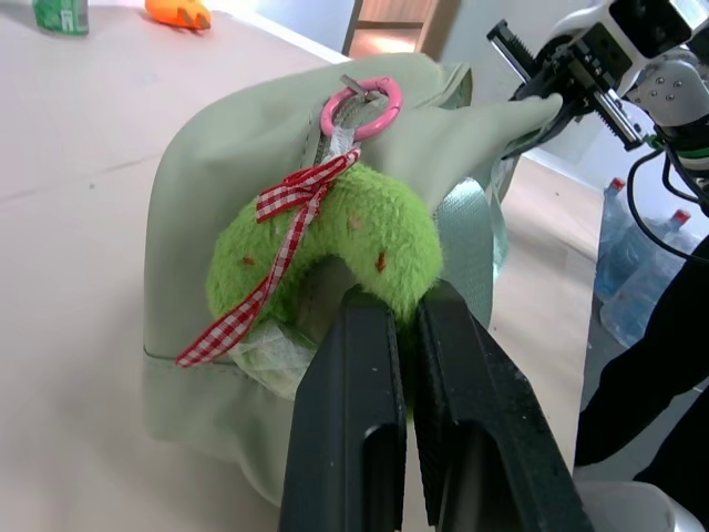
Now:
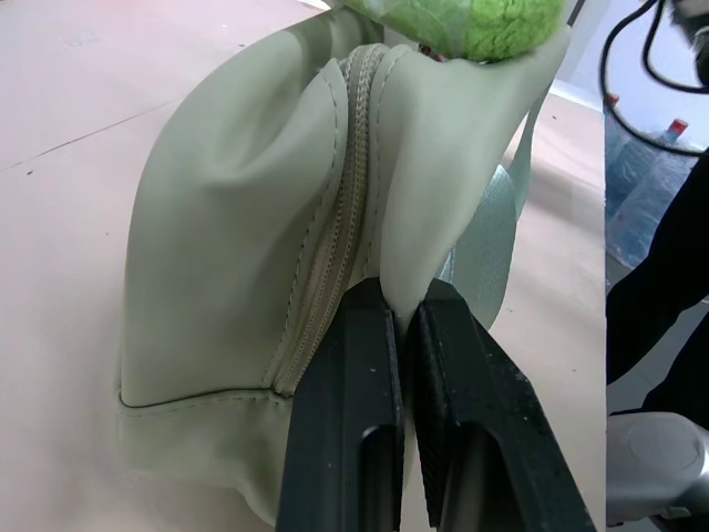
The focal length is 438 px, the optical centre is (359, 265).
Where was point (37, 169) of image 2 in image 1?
[99, 183]
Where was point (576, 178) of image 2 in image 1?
[571, 249]
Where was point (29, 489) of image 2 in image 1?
[70, 443]
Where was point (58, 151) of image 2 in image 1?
[117, 170]
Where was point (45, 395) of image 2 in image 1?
[89, 370]
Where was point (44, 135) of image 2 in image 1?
[107, 156]
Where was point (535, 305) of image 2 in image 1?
[520, 355]
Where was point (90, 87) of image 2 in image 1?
[149, 119]
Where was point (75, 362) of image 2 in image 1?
[116, 348]
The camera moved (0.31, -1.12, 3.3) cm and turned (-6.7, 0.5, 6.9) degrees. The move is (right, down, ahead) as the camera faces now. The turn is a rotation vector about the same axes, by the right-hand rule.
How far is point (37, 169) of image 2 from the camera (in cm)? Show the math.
Match in image 1: (99, 183)
Lens distortion: too large to triangulate
Estimated depth ~ 26.3 cm
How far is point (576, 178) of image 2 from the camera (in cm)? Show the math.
Match in image 1: (571, 249)
Lens distortion: small
Without the rotation = (571, 249) rotated by (6.7, -0.5, -6.9) degrees = (563, 172)
Disparity in x = 563 - 576 = -13 px
Pixels from centre = 563 - 359 = 204 px
Depth = (focal length * move right - pixels from centre * move ahead) / disparity = (438 * 0.31 - 204 * 3.3) / (-13) = (135.78 - 673.2) / (-13) = -537.42 / (-13) = 41.3 cm
